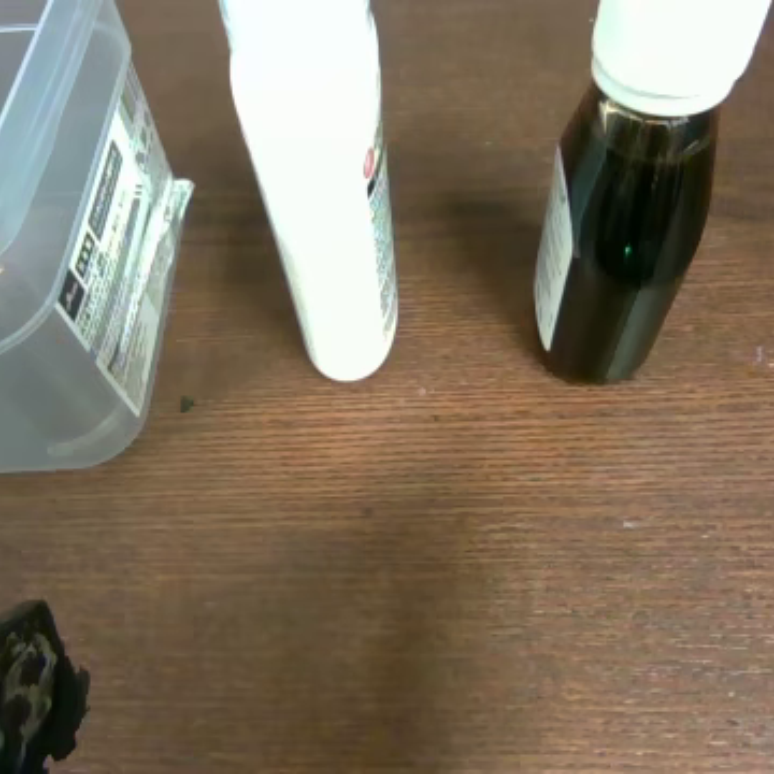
* **TCP to the white bottle @ 306,56 along tool axis:** 7.0 centimetres
* **the dark bottle @ 637,149 left-right relation to gripper:** Right
* **the white cap @ 674,44 distance (gripper tips):** 11.4 centimetres
